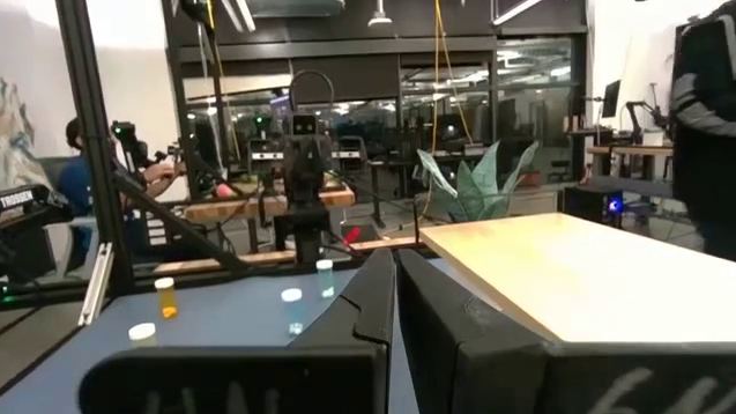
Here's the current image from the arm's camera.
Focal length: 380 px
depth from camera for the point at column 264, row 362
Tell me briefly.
The z-distance from the camera to the point at column 264, row 362 is 3.4 centimeters.
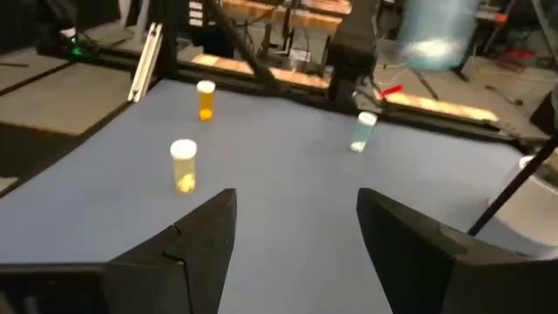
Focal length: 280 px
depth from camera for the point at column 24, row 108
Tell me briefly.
The z-distance from the camera to the point at column 24, row 108 is 158.7 centimeters.
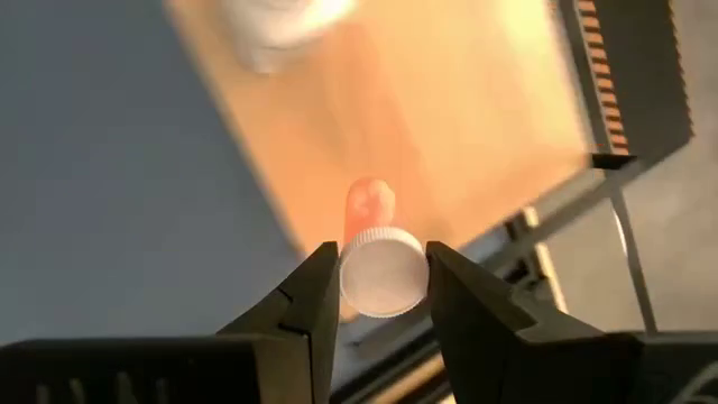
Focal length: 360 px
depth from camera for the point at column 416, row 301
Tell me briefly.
The z-distance from the camera to the point at column 416, row 301 is 10.0 centimeters.
